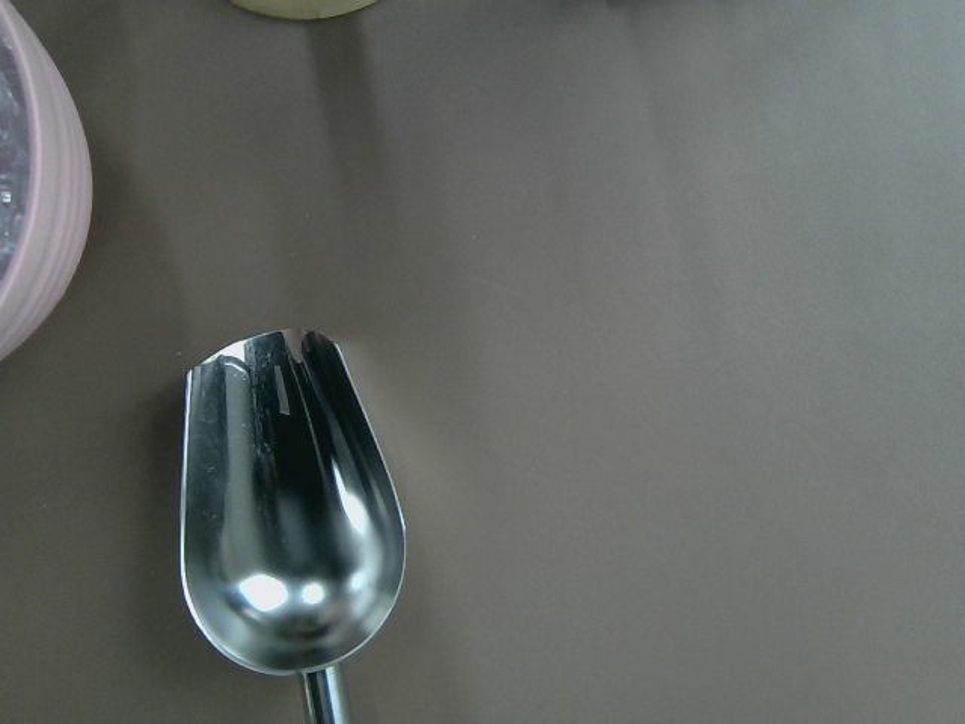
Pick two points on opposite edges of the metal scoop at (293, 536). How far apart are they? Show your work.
Real span ≈ 14.9 cm
Edges: (293, 331), (293, 673)
Apparent span = 673 - 331 = 342 px
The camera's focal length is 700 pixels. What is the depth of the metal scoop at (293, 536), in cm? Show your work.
Distance from the camera = focal length × real span / apparent span = 700 × 14.9 / 342 = 30.5 cm
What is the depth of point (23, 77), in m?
0.234
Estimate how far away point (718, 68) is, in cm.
33.0
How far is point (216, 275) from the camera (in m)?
0.332
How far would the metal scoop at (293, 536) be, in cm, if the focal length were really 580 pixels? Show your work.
Distance from the camera = focal length × real span / apparent span = 580 × 14.9 / 342 = 25.3 cm
